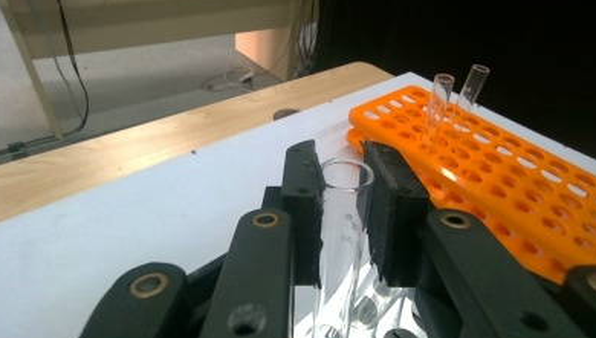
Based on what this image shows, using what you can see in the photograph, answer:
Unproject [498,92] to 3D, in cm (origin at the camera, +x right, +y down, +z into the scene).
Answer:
(61.9, -23.5, 99.7)

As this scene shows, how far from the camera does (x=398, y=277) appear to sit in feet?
0.28

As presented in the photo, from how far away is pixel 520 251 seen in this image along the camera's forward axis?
0.847ft

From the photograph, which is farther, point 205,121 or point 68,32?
point 68,32

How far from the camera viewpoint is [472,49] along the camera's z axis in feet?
3.36

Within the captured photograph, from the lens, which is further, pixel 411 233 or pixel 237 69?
pixel 237 69

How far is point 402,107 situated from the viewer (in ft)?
1.17

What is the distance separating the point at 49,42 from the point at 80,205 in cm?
119.7

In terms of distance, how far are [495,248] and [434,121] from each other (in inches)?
9.35

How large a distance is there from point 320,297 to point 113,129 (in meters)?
1.59

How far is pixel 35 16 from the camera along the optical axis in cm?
108.2

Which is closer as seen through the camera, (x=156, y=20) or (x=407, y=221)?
(x=407, y=221)

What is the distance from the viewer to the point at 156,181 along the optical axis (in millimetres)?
301

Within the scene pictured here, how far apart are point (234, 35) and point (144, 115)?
1.09 m

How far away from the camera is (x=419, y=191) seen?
0.08 meters

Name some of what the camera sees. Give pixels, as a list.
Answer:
- clear glass test tube [343, 227]

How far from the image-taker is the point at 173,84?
1.80 m

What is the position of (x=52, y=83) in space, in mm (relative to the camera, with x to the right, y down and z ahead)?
(-950, -332, 1294)
